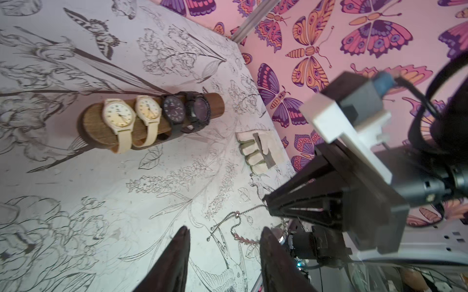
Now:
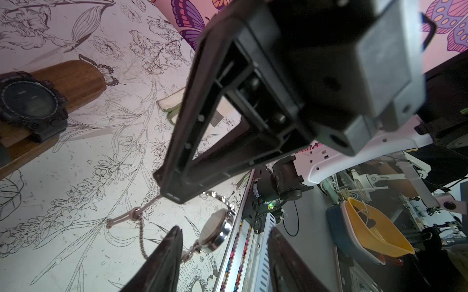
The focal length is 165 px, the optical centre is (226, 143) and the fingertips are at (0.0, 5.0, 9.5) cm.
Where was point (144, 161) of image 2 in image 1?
[219, 172]
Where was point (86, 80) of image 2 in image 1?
[218, 106]
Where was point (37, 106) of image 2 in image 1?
[200, 113]
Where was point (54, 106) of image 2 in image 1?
[206, 116]
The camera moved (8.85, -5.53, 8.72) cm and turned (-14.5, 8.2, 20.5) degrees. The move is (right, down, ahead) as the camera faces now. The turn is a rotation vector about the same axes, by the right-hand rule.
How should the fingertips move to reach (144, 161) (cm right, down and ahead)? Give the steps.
In image 1: (219, 172)
Lens distortion: small
Without the rotation = (219, 172) rotated by (14.5, -8.2, -20.5) degrees = (199, 136)
Shift in x = 199 - 144 = 55 px
Pixels from centre = 199 - 226 = -27 px
Depth = (focal length * move right - pixels from centre * move ahead) / shift = (165 * 8.85 - (-27) * 8.72) / 55 = (1460.25 - (-235.44)) / 55 = 1695.69 / 55 = 30.8 cm
Right of the camera = (x - centre x) * depth / focal length = (144 - 226) * 30.8 / 165 = -15.3 cm
Down from the camera = (y - centre y) * depth / focal length = (161 - 143) * 30.8 / 165 = 3.4 cm
Offset = (right, down, depth) - fingertips = (-15.3, 3.4, 30.8) - (0.0, 5.0, 9.5) = (-15.3, -1.6, 21.3) cm
Between the fingers? no
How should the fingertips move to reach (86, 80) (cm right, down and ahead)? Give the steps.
In image 1: (218, 106)
Lens distortion: small
Without the rotation = (218, 106) rotated by (14.5, -8.2, -20.5) degrees = (170, 68)
Shift in x = 170 - 86 = 84 px
Pixels from centre = 170 - 226 = -56 px
Depth = (focal length * move right - pixels from centre * move ahead) / shift = (165 * 8.85 - (-56) * 8.72) / 84 = (1460.25 - (-488.32)) / 84 = 1948.57 / 84 = 23.2 cm
Right of the camera: about -19.8 cm
Down from the camera: about -8.3 cm
Offset = (right, down, depth) - fingertips = (-19.8, -8.3, 23.2) - (0.0, 5.0, 9.5) = (-19.8, -13.3, 13.7) cm
Between the fingers? no
